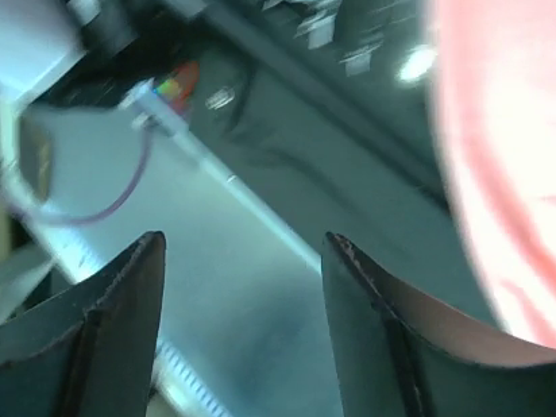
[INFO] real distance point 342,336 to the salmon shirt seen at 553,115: 223 millimeters.
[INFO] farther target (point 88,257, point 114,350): Point 88,257.
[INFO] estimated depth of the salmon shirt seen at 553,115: 285 millimeters.
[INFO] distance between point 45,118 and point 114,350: 703 millimeters.
